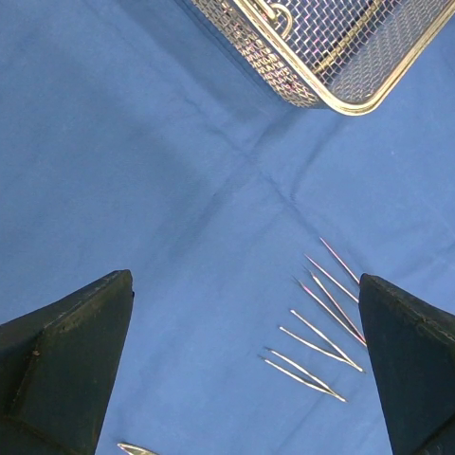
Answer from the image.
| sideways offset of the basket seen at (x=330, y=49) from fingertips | Right by 58 millimetres |
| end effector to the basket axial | 200 millimetres |
